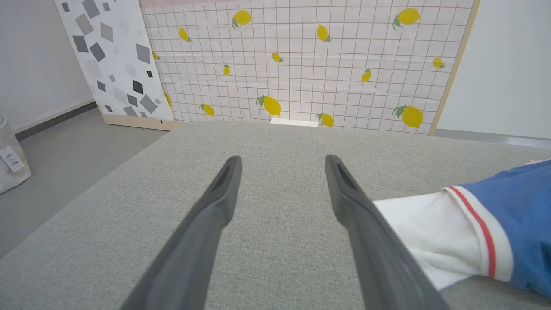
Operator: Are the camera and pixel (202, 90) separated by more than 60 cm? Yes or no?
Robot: yes
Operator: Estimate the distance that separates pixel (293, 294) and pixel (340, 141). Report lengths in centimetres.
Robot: Roughly 26.8 cm in a straight line.
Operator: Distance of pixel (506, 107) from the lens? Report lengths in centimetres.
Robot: Estimated at 88.0 cm.
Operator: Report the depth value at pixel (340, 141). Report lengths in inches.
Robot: Its depth is about 15.0 in.
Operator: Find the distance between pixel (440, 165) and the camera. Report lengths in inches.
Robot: It's 12.0 in away.
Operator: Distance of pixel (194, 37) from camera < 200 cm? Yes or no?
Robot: yes
